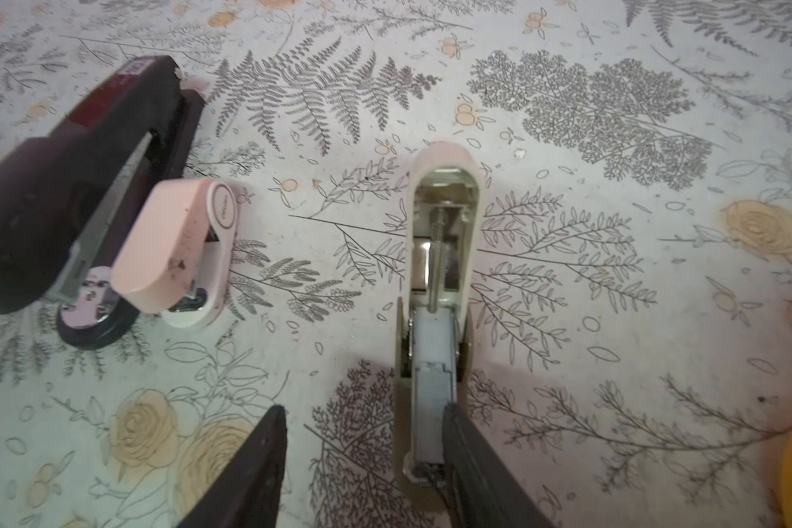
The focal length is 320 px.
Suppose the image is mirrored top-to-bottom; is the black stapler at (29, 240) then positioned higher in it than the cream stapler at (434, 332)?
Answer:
No
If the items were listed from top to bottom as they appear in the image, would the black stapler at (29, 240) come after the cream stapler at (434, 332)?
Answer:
No
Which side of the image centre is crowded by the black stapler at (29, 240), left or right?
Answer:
Left
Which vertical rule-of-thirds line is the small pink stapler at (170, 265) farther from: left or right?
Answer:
Right
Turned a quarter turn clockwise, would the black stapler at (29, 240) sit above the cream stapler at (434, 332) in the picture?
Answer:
Yes
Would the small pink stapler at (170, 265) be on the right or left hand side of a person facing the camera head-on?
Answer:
Right
